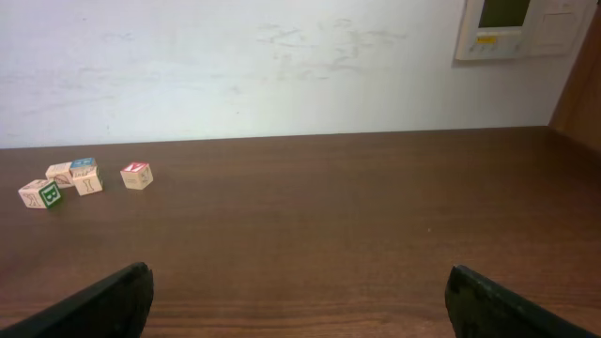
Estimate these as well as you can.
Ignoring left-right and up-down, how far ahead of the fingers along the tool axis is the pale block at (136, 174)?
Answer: Still 34 centimeters.
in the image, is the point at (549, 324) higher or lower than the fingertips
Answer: In the image, the point at (549, 324) appears lower than the fingertips.
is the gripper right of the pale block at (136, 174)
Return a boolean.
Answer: True
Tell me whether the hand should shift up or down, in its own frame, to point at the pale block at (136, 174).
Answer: It's down.
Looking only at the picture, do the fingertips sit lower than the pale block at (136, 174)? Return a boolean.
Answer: True.
